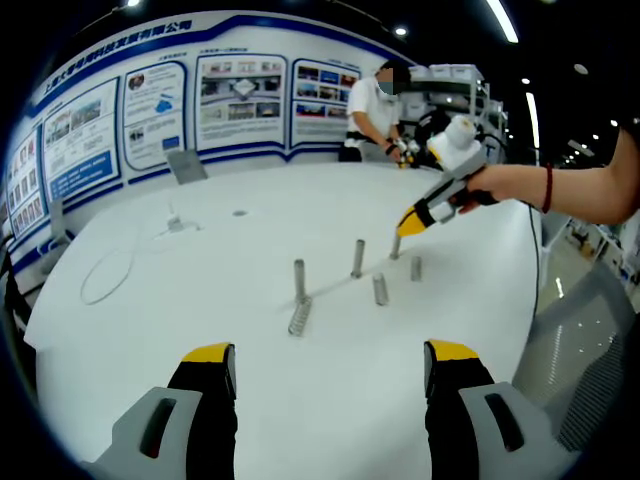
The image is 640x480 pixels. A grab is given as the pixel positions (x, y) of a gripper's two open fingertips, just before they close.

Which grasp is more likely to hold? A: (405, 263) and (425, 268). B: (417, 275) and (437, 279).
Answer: A

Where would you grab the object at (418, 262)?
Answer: [[400, 266], [430, 272]]

